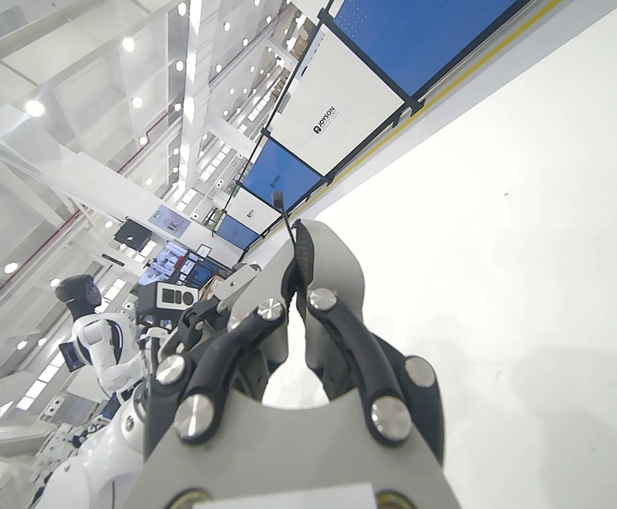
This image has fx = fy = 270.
The camera is separated from pixel (x=56, y=329) by 5.32 meters.
The z-distance from the camera to pixel (x=129, y=116) is 4.66 meters.
The camera depth at pixel (x=51, y=127) is 3.64 meters.
In this image, the depth of pixel (x=288, y=266) is roughly 0.11 meters.
Relative to the camera, pixel (x=564, y=492) sits at a depth of 0.14 meters.
Measured from the camera, pixel (x=80, y=335) is 1.32 meters away.
